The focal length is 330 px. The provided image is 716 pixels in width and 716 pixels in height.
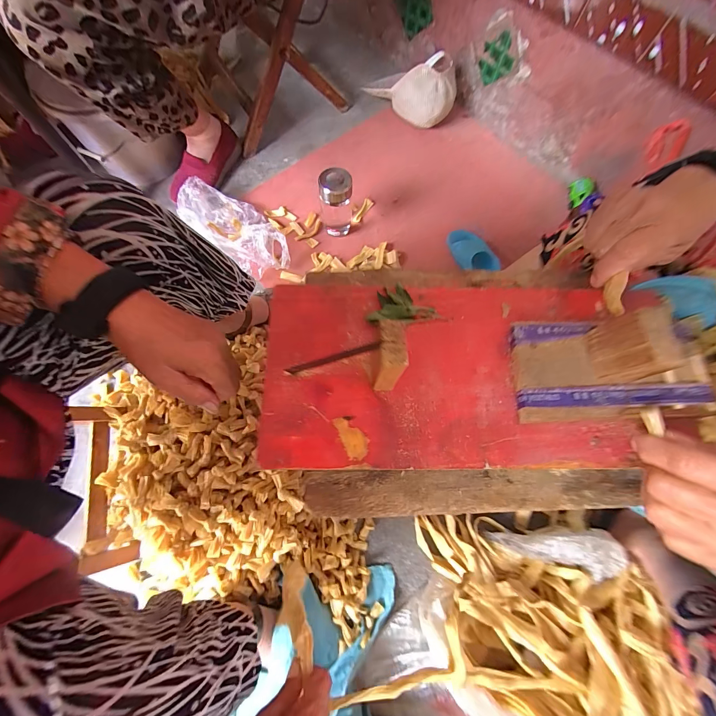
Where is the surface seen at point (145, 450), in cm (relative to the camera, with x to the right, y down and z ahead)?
(-38.3, 16.7, 59.2)

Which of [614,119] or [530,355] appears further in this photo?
[614,119]

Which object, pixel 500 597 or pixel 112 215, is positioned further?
pixel 500 597

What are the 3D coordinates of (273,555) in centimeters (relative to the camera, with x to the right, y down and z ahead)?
(-14.8, 34.7, 57.8)

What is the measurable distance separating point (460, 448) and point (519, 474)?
0.059 metres

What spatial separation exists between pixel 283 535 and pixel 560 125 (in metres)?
1.200

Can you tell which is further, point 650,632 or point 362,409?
point 650,632

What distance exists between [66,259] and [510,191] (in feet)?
3.473

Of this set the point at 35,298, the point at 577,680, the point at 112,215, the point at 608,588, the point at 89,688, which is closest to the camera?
the point at 89,688

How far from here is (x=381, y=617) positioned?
59.0 centimetres

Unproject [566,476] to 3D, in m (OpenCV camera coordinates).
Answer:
(0.178, 0.102, 0.282)

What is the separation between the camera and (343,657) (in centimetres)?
55.4

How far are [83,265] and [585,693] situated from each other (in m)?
0.809

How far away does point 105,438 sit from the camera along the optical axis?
2.007 ft

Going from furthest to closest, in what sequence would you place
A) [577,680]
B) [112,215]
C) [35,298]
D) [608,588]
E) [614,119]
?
[614,119] → [608,588] → [577,680] → [112,215] → [35,298]

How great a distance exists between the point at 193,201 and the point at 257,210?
0.482 ft

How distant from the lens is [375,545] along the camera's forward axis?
65.0 centimetres

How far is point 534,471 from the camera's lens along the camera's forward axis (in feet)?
0.927

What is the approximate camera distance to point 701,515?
0.216m

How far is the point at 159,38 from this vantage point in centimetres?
52.6

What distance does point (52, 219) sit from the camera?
26.7cm

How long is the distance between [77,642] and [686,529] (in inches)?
17.04

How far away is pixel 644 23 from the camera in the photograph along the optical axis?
2.029ft
